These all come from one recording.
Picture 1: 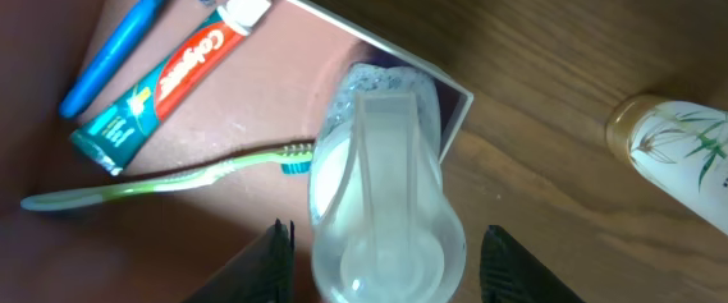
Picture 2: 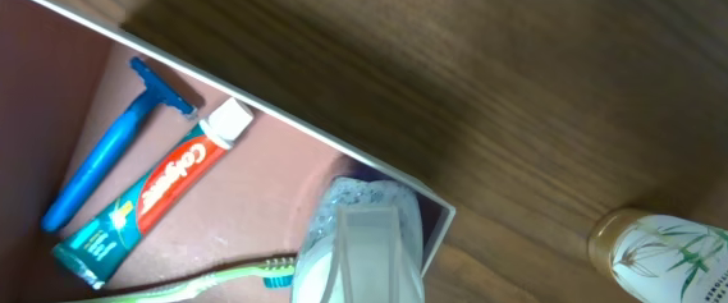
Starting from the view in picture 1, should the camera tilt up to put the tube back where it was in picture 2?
yes
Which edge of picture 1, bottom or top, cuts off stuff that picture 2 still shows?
top
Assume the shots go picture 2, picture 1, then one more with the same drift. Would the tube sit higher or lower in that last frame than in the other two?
higher
